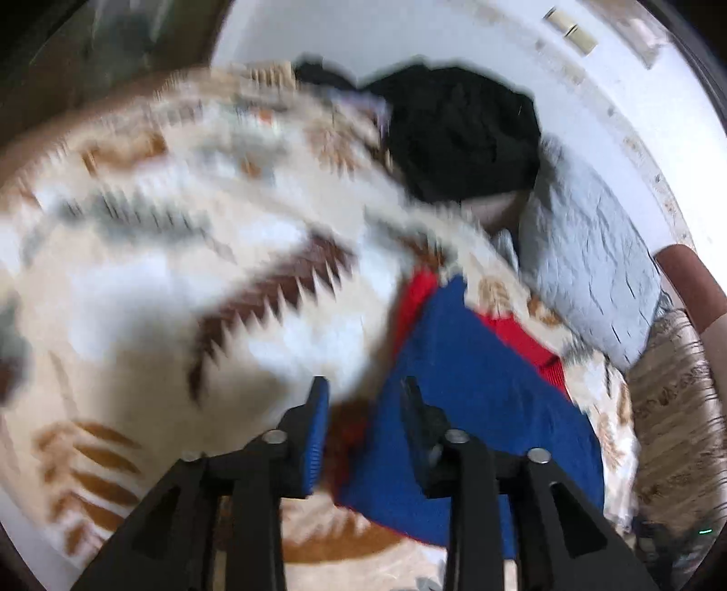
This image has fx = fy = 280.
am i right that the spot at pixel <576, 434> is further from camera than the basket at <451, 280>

Not in view

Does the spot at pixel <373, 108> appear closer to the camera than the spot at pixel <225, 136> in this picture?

No

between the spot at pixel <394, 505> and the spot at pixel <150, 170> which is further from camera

spot at pixel <150, 170>

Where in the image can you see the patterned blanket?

<150, 237>

